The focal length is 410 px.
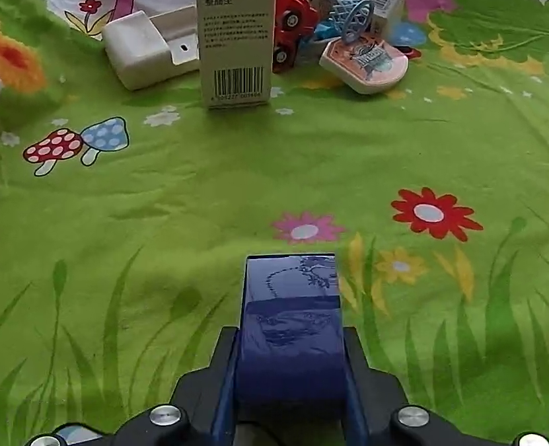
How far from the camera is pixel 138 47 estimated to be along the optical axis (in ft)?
0.768

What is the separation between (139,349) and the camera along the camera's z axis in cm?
12.8

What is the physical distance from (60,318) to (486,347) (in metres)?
0.156

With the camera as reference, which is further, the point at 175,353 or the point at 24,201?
the point at 24,201

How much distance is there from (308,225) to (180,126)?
9.6 centimetres

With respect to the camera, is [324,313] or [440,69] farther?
[440,69]

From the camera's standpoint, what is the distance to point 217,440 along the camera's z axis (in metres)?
0.073

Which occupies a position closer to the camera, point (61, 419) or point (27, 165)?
point (61, 419)

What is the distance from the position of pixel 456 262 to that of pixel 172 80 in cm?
20.1

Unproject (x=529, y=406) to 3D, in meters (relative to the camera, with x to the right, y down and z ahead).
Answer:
(0.088, 0.063, 0.110)

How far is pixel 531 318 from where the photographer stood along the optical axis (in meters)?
0.133

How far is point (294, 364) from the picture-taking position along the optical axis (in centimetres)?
9.6

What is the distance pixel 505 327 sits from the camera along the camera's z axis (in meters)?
0.131

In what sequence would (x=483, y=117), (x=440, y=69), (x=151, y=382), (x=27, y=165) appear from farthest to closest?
(x=440, y=69) > (x=483, y=117) > (x=27, y=165) > (x=151, y=382)

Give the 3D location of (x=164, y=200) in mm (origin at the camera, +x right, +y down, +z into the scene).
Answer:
(-49, -10, 175)

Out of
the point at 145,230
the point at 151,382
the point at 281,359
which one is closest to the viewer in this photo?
the point at 281,359

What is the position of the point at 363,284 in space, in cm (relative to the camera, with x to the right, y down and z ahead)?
(3.3, 2.3, 14.6)

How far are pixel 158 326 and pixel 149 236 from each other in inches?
1.63

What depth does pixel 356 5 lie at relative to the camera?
242 mm

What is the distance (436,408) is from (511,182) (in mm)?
132

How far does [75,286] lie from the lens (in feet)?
0.471

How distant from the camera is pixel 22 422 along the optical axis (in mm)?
106

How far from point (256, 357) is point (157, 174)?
0.116 m
